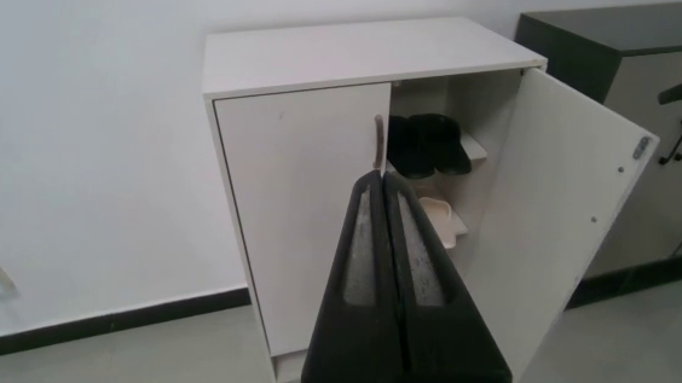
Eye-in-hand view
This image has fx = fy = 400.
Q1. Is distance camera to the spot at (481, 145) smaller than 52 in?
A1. yes

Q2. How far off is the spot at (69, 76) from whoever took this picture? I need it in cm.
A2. 79.2

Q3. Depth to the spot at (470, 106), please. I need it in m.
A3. 0.918

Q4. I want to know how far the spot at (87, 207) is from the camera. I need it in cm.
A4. 95.9

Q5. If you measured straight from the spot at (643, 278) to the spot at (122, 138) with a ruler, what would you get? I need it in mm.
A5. 1641

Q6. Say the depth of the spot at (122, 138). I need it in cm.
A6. 88.5

